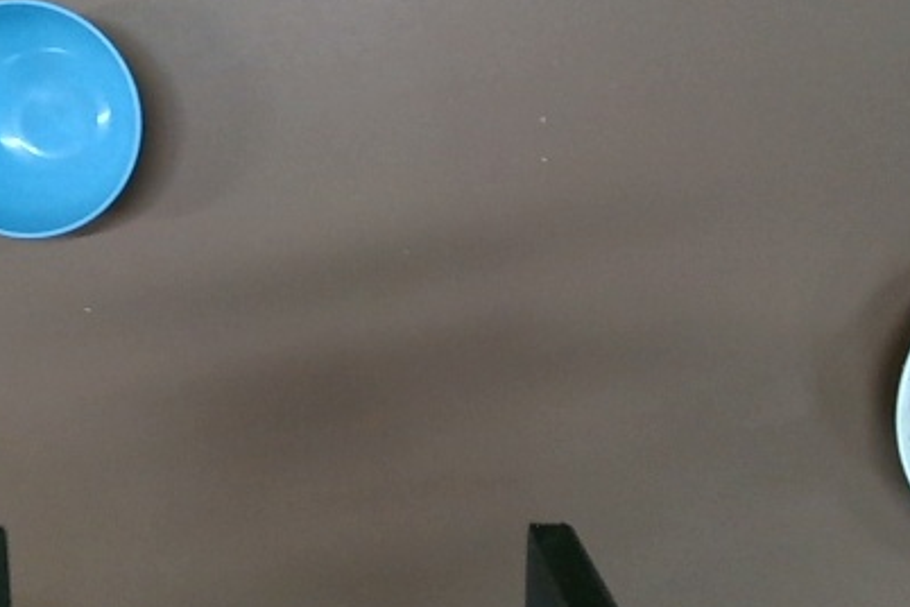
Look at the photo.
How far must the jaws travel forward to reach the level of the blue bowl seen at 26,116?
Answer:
0.380 m.
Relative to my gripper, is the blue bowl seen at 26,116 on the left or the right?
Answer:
Left.
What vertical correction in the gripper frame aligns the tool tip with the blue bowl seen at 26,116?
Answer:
Up 0.087 m.
